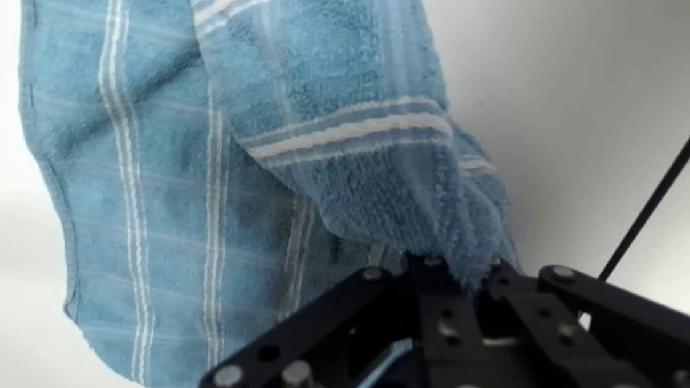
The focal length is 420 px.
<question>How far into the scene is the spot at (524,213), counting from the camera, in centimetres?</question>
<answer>Close to 26.8 centimetres.</answer>
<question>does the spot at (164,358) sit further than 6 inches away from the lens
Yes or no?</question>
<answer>yes</answer>
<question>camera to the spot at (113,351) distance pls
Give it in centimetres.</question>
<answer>34.3 centimetres or so.</answer>
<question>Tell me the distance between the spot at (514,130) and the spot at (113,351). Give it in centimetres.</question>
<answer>Roughly 34.3 centimetres in a straight line.</answer>
